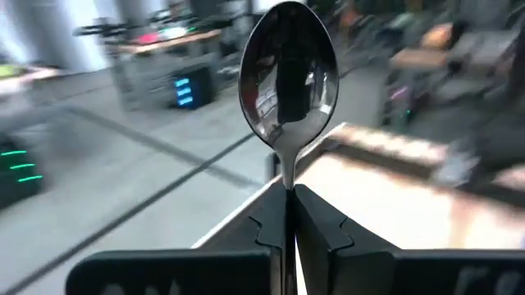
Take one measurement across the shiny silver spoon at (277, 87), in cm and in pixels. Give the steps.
Real span ~ 4.0 cm
Opposite edges: (240, 68), (331, 116)
Span in pixels = sqrt((331 - 240)**2 + (116 - 68)**2) = 103 px
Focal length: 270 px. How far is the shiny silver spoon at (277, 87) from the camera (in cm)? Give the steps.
Depth = focal length * real span / span in pixels = 270 * 4.0 / 103 = 10.5 cm
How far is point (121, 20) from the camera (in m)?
3.189
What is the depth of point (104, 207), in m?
1.917
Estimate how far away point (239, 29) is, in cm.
451.0
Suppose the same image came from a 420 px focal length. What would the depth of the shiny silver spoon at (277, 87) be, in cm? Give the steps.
Depth = focal length * real span / span in pixels = 420 * 4.0 / 103 = 16.3 cm
